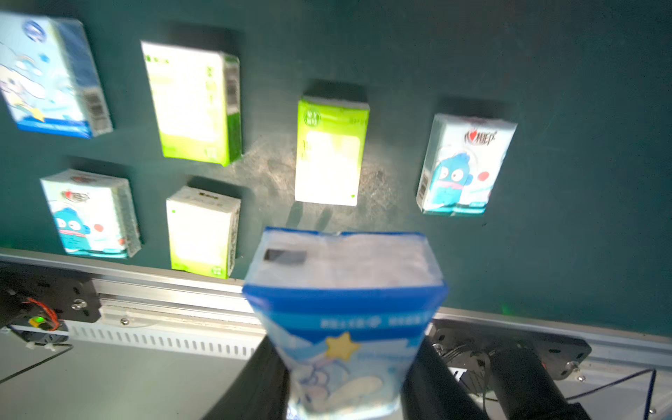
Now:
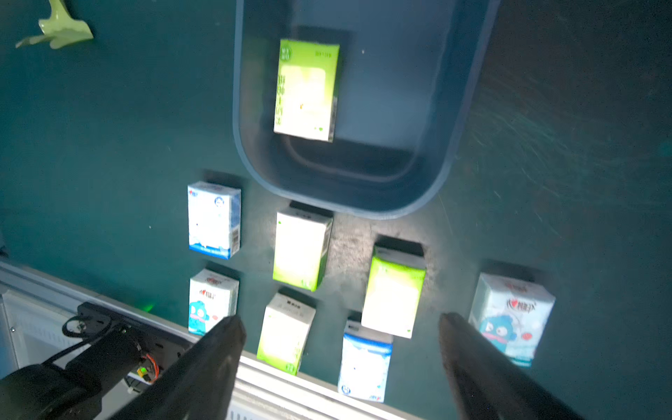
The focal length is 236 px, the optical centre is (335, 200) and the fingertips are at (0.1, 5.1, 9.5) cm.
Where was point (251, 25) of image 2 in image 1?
out of view
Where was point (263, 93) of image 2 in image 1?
out of view
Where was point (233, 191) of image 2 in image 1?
[64, 20]
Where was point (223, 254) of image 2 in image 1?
[78, 131]
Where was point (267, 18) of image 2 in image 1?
out of view
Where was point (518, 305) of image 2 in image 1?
[477, 137]
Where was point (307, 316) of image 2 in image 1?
[228, 206]
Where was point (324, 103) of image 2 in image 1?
out of view
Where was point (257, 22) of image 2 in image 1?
out of view
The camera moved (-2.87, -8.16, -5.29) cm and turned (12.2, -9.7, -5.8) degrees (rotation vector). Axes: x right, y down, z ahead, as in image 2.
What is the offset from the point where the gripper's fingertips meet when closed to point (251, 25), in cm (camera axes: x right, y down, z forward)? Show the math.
Same point in image 1: out of view, so can't triangulate
Depth ≈ 17.5 cm
Right of the camera ≈ -6.2 cm
Down from the camera ≈ -12.1 cm
From the fingertips = (right, down, depth) - fingertips = (-6.2, -12.1, 17.5) - (0.1, 5.1, 9.5) = (-6.3, -17.2, 8.0) cm
Between the fingers? no
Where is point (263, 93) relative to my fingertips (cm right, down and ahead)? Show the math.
Same point in image 1: out of view, so can't triangulate
Depth ≈ 20.4 cm
Right of the camera ≈ -6.2 cm
Down from the camera ≈ -8.6 cm
From the fingertips = (right, down, depth) - fingertips = (-6.2, -8.6, 20.4) - (0.1, 5.1, 9.5) = (-6.3, -13.7, 10.9) cm
Between the fingers? no
